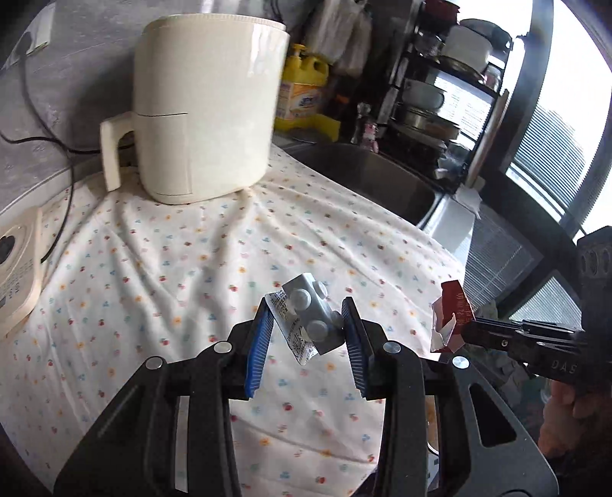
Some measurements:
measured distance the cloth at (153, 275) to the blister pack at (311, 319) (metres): 0.194
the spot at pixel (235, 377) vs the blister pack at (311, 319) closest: spot at pixel (235, 377)
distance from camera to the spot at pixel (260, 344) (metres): 0.089
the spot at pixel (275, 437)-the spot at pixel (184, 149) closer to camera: spot at pixel (275, 437)
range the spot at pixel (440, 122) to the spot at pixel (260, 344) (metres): 0.687
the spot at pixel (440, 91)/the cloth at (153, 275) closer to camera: cloth at (153, 275)
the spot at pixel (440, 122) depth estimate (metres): 0.508
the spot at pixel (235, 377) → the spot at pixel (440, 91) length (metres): 0.761
